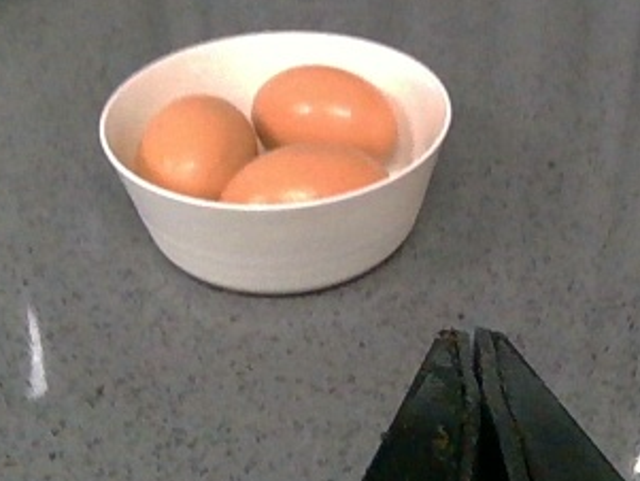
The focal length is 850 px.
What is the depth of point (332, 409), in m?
0.24
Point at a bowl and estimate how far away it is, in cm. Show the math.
Pixel: (307, 245)
Opposite edges: (111, 162), (434, 162)
Apparent size = 434 − 111 = 323 px
True size ≈ 10.6 cm
Depth = focal length × true size / apparent size = 850 × 10.6 / 323 = 27.9 cm
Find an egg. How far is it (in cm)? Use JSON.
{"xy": [198, 139], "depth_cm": 28.5}
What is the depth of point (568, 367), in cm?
25.4
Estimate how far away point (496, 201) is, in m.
0.33
